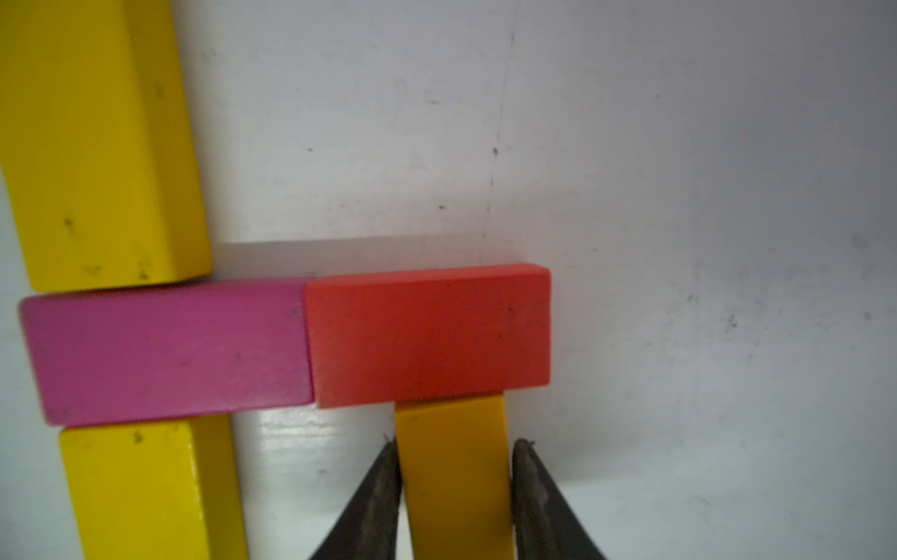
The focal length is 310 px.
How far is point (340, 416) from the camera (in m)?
0.09
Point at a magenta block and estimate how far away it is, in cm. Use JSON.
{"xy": [197, 348], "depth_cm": 6.7}
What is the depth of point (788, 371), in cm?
10.3
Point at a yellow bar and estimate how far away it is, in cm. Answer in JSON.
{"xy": [440, 465], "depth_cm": 7.3}
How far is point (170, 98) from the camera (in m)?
0.07
